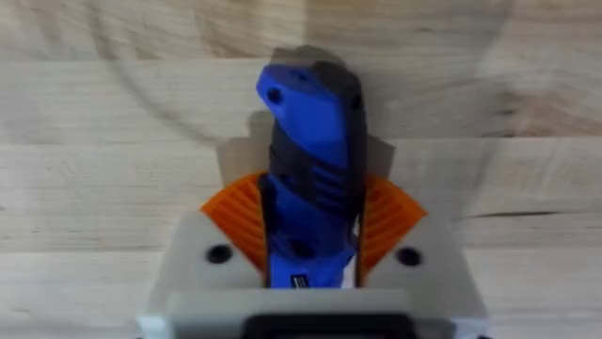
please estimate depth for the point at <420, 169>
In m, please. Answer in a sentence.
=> Seen from the camera, the point at <420, 169> lies at a depth of 0.199 metres.
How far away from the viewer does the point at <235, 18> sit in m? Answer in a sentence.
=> The distance between the camera and the point at <235, 18> comes out to 0.150 metres.
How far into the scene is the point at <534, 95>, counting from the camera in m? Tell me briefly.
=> The point at <534, 95> is at a depth of 0.171 metres.
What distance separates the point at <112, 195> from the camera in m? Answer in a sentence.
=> The camera sees the point at <112, 195> at a depth of 0.210 metres.
